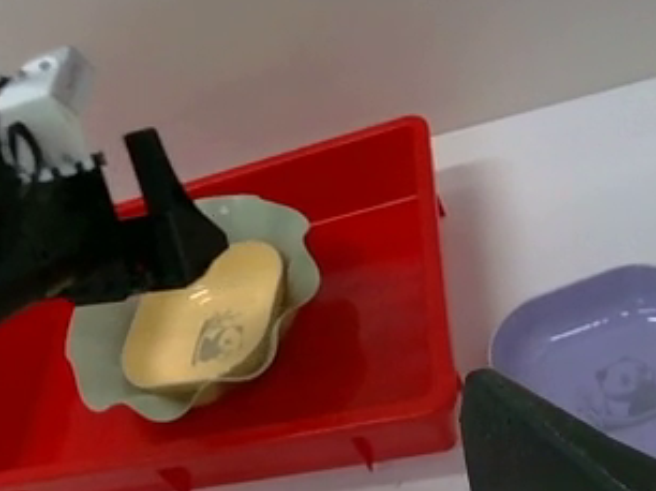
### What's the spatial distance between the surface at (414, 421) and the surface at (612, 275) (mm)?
185 millimeters

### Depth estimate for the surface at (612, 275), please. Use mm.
599 millimeters

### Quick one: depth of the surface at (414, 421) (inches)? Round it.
20 inches

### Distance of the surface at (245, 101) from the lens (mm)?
787 millimeters

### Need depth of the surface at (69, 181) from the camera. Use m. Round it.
0.48 meters

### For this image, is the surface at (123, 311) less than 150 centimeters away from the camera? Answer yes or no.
yes

